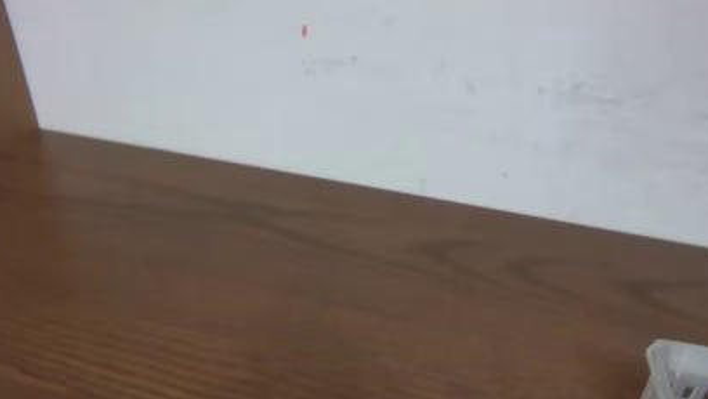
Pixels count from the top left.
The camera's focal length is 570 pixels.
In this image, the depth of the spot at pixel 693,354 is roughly 34 centimeters.
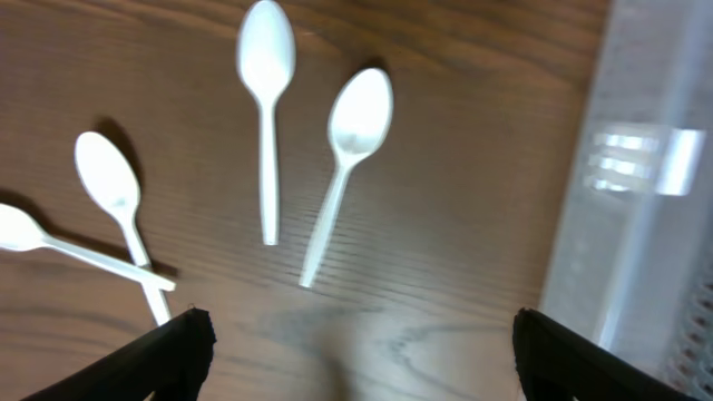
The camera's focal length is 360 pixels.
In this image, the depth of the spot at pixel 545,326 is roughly 8 centimeters.
